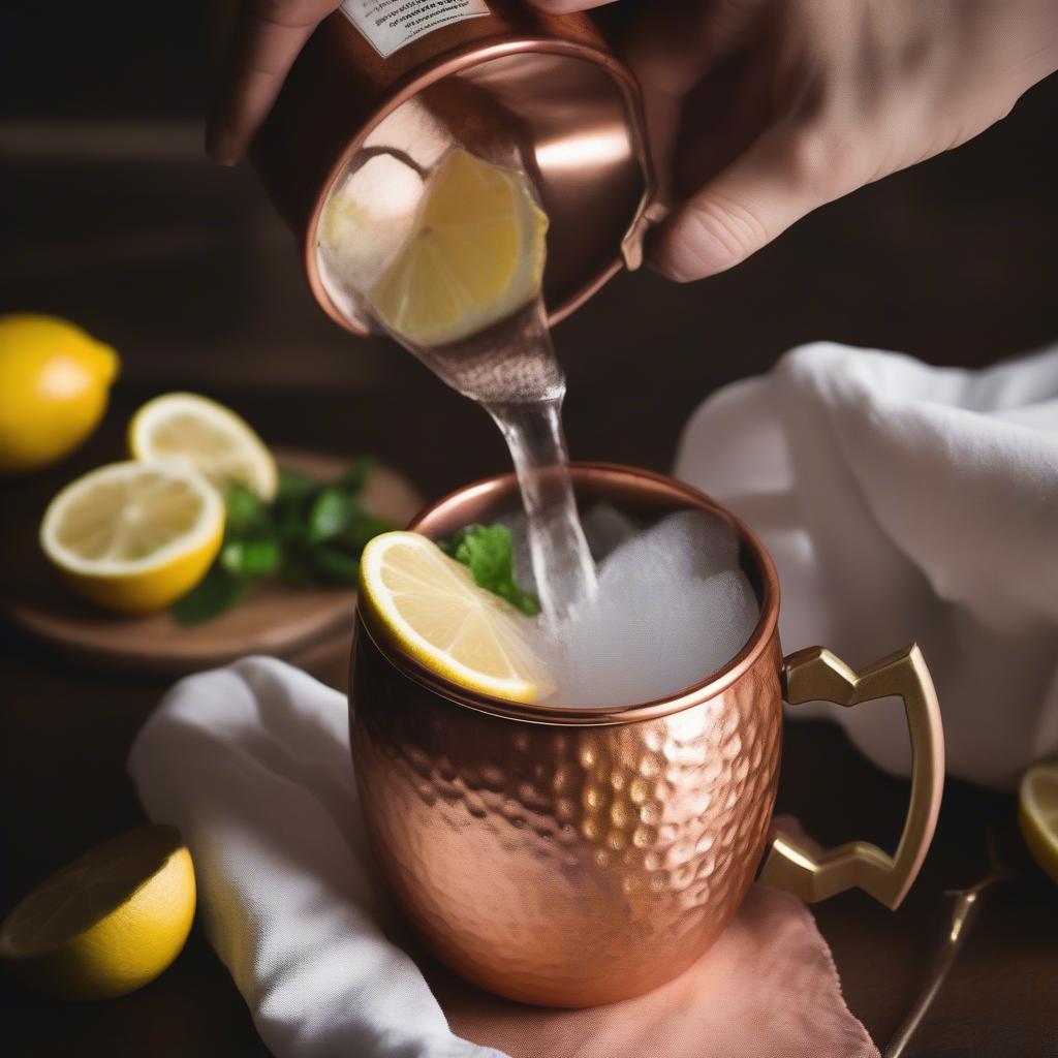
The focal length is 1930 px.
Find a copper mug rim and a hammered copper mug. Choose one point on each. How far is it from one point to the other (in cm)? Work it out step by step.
Copper mug rim: at (599, 713), depth ≈ 38.9 cm
Hammered copper mug: at (609, 790), depth ≈ 39.5 cm
Difference in the image plane ≈ 1.7 cm
Depth difference = 39.5 - 38.9 = 0.6 cm
Straight-line distance = √(difference in the image plane² + depth difference²) = √(1.7² + 0.6²) = 1.8 cm
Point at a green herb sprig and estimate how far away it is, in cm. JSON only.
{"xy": [287, 538], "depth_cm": 60.7}
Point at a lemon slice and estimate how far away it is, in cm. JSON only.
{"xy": [464, 255], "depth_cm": 47.0}
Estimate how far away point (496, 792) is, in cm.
39.8
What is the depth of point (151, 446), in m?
0.629
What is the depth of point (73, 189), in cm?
69.6
